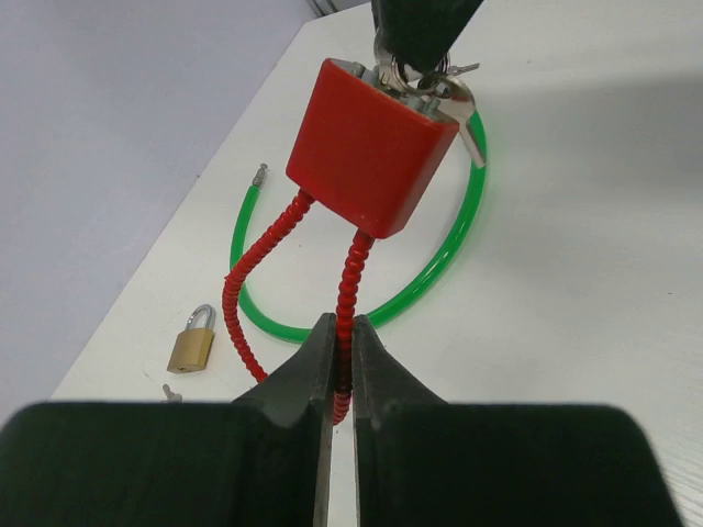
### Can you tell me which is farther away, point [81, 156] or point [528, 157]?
point [81, 156]

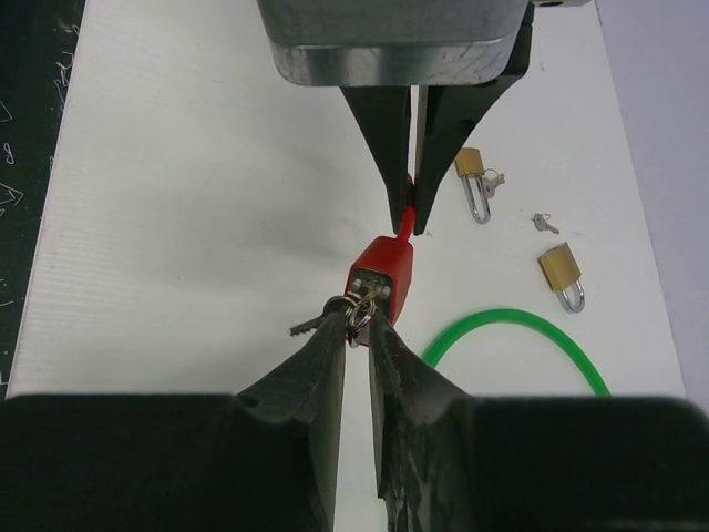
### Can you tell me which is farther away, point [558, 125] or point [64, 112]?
point [558, 125]

